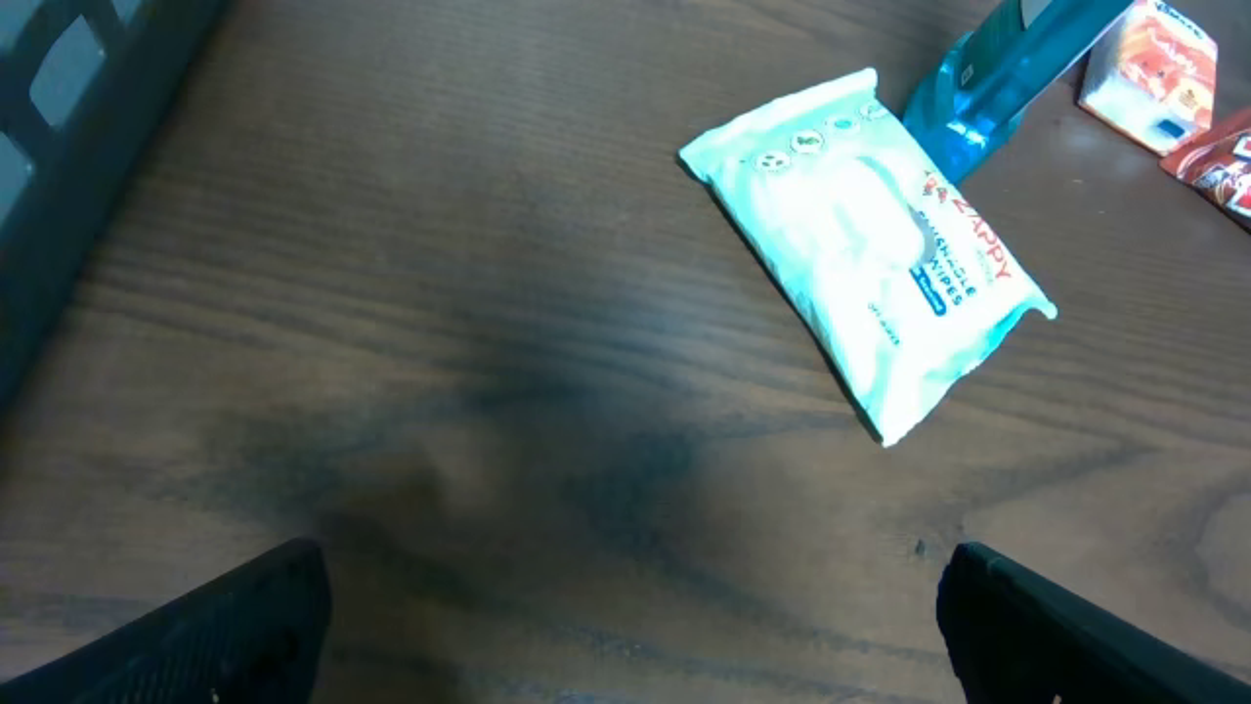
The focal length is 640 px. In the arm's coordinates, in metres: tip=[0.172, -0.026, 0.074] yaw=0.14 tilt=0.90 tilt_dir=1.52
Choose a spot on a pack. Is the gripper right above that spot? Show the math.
Pack: at (870, 247)
Going straight down, the gripper lands at: (552, 606)
Gap right in the picture ~ 0.098 m
Gap up in the picture ~ 0.113 m
Picture right, in the arm's axes = (cos(yaw), sin(yaw)) = (cos(0.14), sin(0.14)) = (0.990, 0.140)
Picture up, in the arm's axes = (-sin(yaw), cos(yaw)) = (-0.140, 0.990)
Move = gap right * picture right + gap up * picture up = 0.098 * (0.990, 0.140) + 0.113 * (-0.140, 0.990) = (0.081, 0.126) m
Target = tip + move = (0.172, -0.026) + (0.081, 0.126) = (0.253, 0.100) m
Distance to move = sqrt(0.081**2 + 0.126**2) = 0.150 m
Lined up (within 0.02 m)? 0.150 >= 0.02, so no
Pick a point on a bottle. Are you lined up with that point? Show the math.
Bottle: at (1009, 79)
Going straight down, the gripper lands at: (552, 606)
Gap right in the picture ~ 0.150 m
Gap up in the picture ~ 0.178 m
Picture right, in the arm's axes = (cos(yaw), sin(yaw)) = (cos(0.14), sin(0.14)) = (0.990, 0.140)
Picture up, in the arm's axes = (-sin(yaw), cos(yaw)) = (-0.140, 0.990)
Move = gap right * picture right + gap up * picture up = 0.150 * (0.990, 0.140) + 0.178 * (-0.140, 0.990) = (0.124, 0.197) m
Target = tip + move = (0.172, -0.026) + (0.124, 0.197) = (0.296, 0.171) m
Distance to move = sqrt(0.124**2 + 0.197**2) = 0.233 m
Lined up (within 0.02 m)? 0.233 >= 0.02, so no
